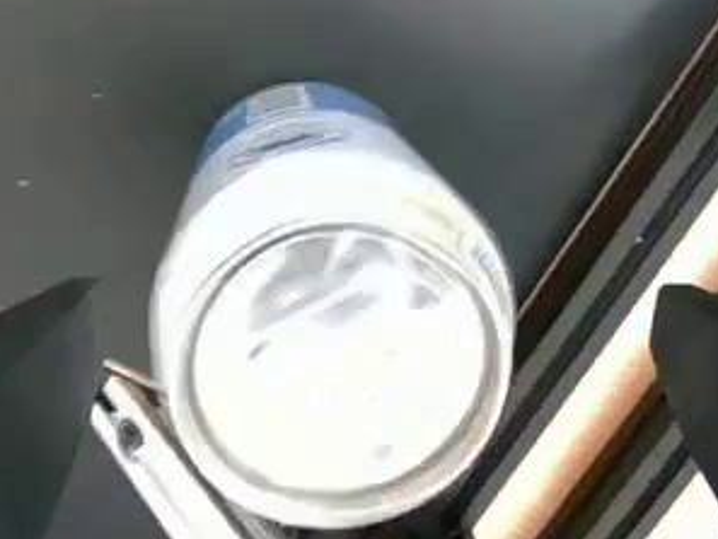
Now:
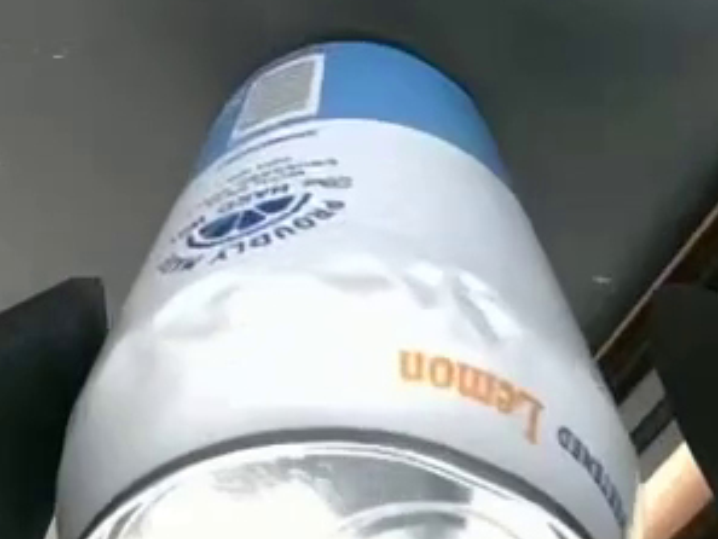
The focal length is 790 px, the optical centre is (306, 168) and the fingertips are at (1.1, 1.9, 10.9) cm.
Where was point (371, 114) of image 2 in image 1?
[339, 113]
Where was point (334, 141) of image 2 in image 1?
[322, 121]
